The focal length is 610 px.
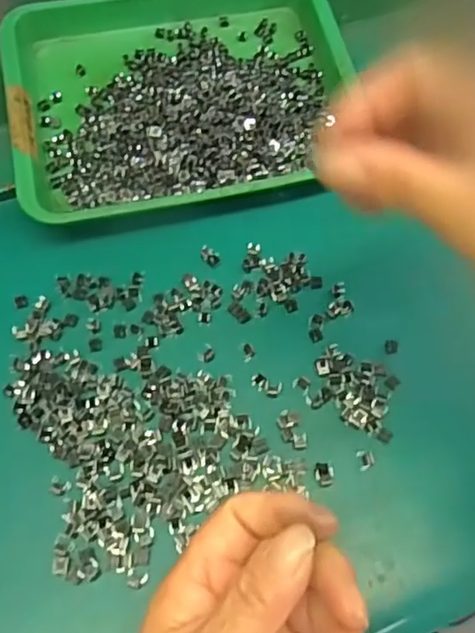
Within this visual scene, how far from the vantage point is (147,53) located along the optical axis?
39.9 cm

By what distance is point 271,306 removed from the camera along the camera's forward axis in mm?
335

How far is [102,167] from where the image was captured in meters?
0.367

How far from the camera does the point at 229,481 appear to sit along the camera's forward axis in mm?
290

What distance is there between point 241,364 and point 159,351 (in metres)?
0.044

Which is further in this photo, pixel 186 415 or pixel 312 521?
pixel 186 415

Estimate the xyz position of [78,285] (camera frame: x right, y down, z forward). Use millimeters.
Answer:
(-89, -18, 342)

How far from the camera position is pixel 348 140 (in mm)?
205

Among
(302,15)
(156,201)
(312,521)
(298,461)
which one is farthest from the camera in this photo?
(302,15)

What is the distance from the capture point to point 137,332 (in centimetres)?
32.9

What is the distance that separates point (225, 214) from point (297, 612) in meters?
0.209

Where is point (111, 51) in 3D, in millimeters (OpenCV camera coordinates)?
(-85, -179, 402)

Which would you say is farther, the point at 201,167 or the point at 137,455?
the point at 201,167

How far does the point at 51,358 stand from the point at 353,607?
0.191 meters

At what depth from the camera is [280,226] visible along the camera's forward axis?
353 millimetres

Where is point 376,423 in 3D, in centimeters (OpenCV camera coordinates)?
(6.8, 5.3, 30.0)

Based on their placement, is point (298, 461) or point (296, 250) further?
point (296, 250)

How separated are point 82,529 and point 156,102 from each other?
0.254m

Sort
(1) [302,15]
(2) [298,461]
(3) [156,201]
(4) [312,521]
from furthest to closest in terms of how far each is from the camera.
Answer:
(1) [302,15], (3) [156,201], (2) [298,461], (4) [312,521]

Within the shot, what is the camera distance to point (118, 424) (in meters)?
0.303

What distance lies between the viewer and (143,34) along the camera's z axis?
1.339ft

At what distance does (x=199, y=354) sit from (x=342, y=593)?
14.2cm

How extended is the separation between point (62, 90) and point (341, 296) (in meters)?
0.227
